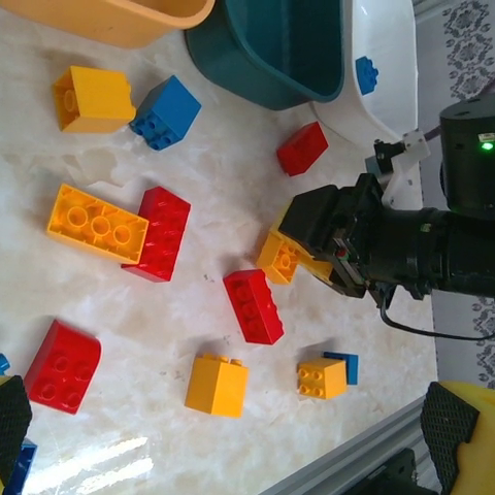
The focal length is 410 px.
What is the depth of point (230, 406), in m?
0.306
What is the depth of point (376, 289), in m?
0.319
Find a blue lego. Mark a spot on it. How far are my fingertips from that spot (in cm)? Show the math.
Where the fingertips would meet: pixel (225, 399), depth ~ 9.4 cm
Blue lego: pixel (168, 112), depth ~ 29.1 cm
Ahead = object depth - fingertip depth = 29.1 - 9.4 = 19.7 cm
Right of the fingertips ~ -3.9 cm
Down from the fingertips ~ -13.3 cm
Distance = sqrt(ahead**2 + right**2 + down**2) = sqrt(19.7**2 + (-3.9)**2 + (-13.3)**2) = 24.1 cm
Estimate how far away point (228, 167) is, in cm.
37.3
